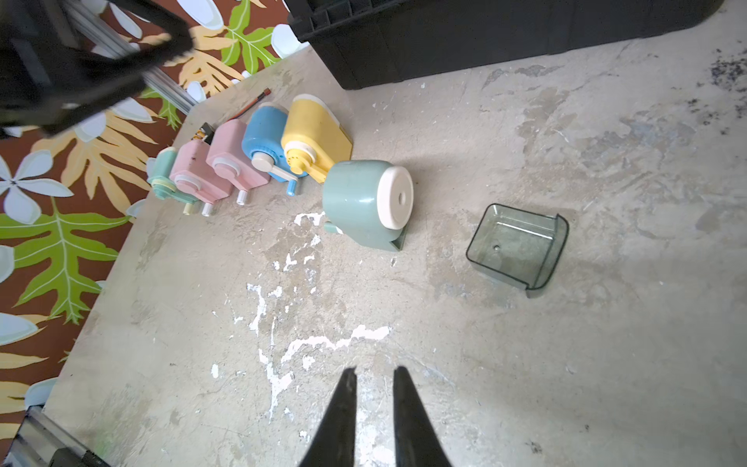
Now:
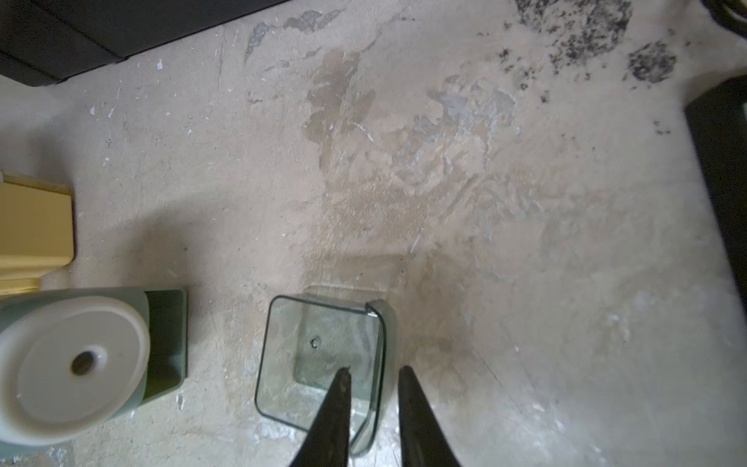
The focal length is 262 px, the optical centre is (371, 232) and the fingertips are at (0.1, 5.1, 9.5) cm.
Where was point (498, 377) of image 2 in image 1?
[640, 297]
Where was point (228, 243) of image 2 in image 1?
[447, 184]
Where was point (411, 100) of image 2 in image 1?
[604, 122]
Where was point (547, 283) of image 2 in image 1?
[699, 247]
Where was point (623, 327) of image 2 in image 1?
out of view
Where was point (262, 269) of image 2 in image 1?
[467, 201]
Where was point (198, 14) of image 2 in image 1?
[458, 61]
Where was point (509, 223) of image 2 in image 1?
[673, 205]
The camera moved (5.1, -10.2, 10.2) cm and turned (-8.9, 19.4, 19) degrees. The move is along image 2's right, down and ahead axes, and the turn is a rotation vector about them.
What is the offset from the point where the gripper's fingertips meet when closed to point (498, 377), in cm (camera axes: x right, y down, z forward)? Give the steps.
Same point in image 1: (640, 297)
Lens distortion: small
Corrected for the turn = (640, 297) rotated by (8.9, -19.4, -19) degrees = (500, 188)
Parallax in y = 188 − 377 = -189 px
Pixels from centre = 188 − 232 = -44 px
Depth = (focal length × move down − pixels from centre × move ahead) ÷ parallax = (262 × (-10.2) − (-44) × 10.2) ÷ (-189) = (-2672.4 − (-448.8)) ÷ (-189) = -2223.6 ÷ (-189) = 11.8 cm
Right of the camera ≈ 5.7 cm
Down from the camera ≈ 6.1 cm
Offset = (right, down, depth) − fingertips = (5.7, 6.1, 11.8) − (0.1, 5.1, 9.5) = (5.6, 1.0, 2.3) cm
Between the fingers? no
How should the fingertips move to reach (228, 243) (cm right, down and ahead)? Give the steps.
Same point in image 1: (447, 184)
Lens distortion: small
Corrected for the turn = (447, 184) rotated by (8.9, -19.4, -19) degrees = (332, 135)
Parallax in y = 135 − 243 = -108 px
Pixels from centre = 135 − 232 = -97 px
Depth = (focal length × move down − pixels from centre × move ahead) ÷ parallax = (262 × (-10.2) − (-97) × 10.2) ÷ (-108) = (-2672.4 − (-989.4)) ÷ (-108) = -1683 ÷ (-108) = 15.6 cm
Right of the camera = (x − centre x) × depth ÷ focal length = (228 − 371) × 15.6 ÷ 262 = -8.5 cm
Down from the camera = (y − centre y) × depth ÷ focal length = (243 − 232) × 15.6 ÷ 262 = 0.7 cm
Offset = (right, down, depth) − fingertips = (-8.5, 0.7, 15.6) − (0.1, 5.1, 9.5) = (-8.6, -4.4, 6.1) cm
Between the fingers? no
